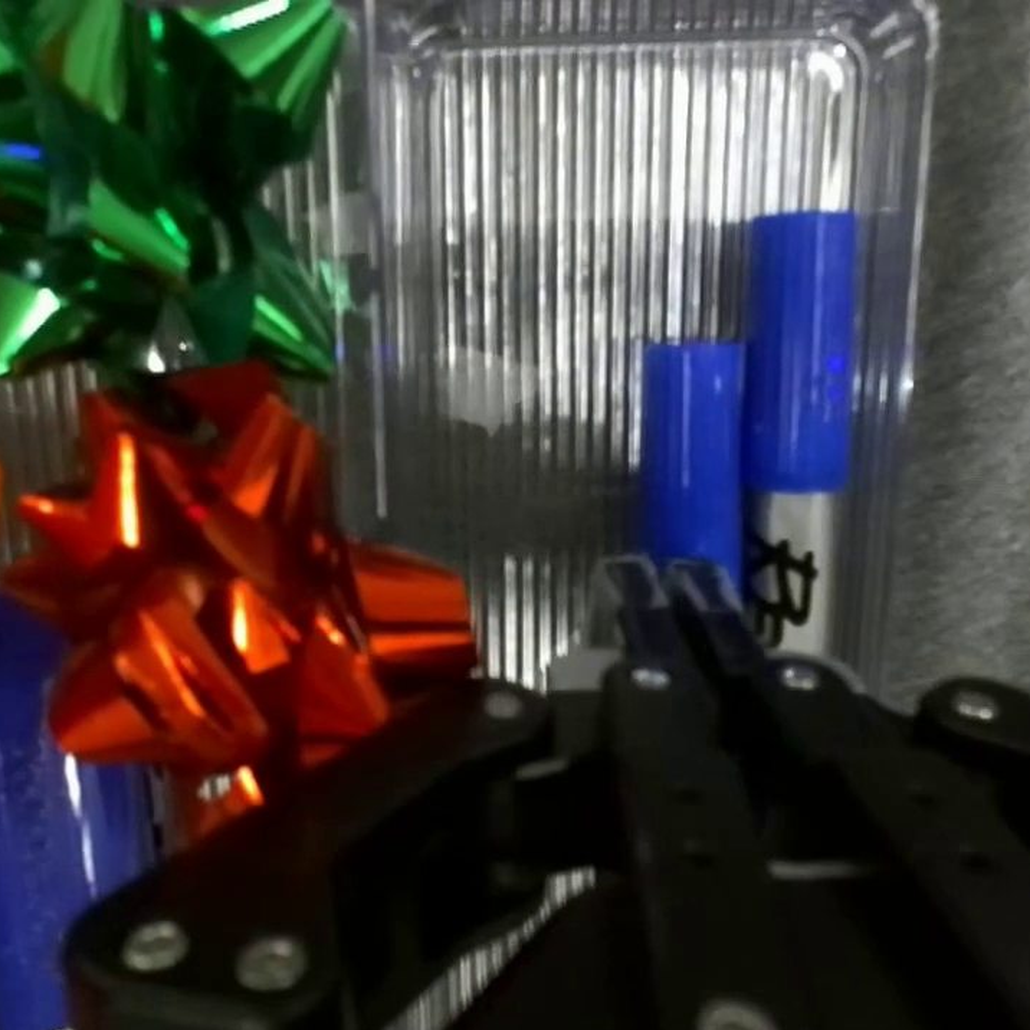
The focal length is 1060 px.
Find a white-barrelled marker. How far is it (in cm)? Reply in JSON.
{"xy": [801, 347], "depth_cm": 16.7}
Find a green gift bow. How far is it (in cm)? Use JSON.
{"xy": [104, 187], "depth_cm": 11.3}
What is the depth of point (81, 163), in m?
0.112
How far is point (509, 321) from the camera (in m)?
0.184
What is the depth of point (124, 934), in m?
0.085
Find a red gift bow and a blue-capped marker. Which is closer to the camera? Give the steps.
Red gift bow: at (217, 576), depth ≈ 12.0 cm
Blue-capped marker: at (691, 433), depth ≈ 17.0 cm
Comparison: 12.0 < 17.0
Closer: red gift bow
